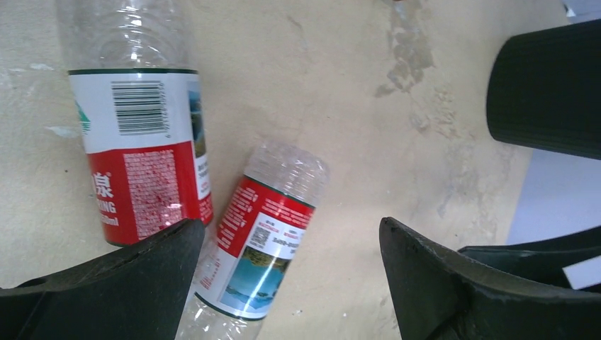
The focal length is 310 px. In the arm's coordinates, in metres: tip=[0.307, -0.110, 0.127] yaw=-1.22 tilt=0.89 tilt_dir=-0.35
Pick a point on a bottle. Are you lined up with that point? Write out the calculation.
Bottle: at (126, 37)
Going straight down, the gripper lands at: (203, 179)
Offset right in the picture ≈ -0.044 m
Offset up in the picture ≈ 0.096 m
Picture right, in the arm's axes = (cos(yaw), sin(yaw)) = (cos(-1.22), sin(-1.22)) = (0.344, -0.939)
Picture up, in the arm's axes = (-sin(yaw), cos(yaw)) = (0.939, 0.344)
Move = offset right · picture right + offset up · picture up = -0.044 · (0.344, -0.939) + 0.096 · (0.939, 0.344) = (0.075, 0.074) m
Goal = tip + move = (0.307, -0.110) + (0.075, 0.074) = (0.382, -0.036) m
Distance to move = √(0.075² + 0.074²) = 0.105 m
Lined up (within 0.02 m)? 0.105 ≥ 0.02, so no
